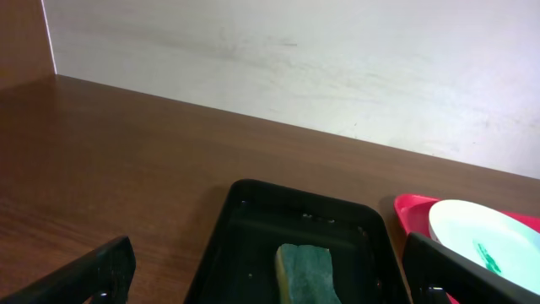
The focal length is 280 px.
What distance is the sponge at (302, 261) from the robot's fingertips?
Options: 13.6 inches | 7.6 inches
Answer:
7.6 inches
gripper pushed 15 inches where it points... still short of the black tray at (272, 215)?
Options: Yes | No
Answer:
No
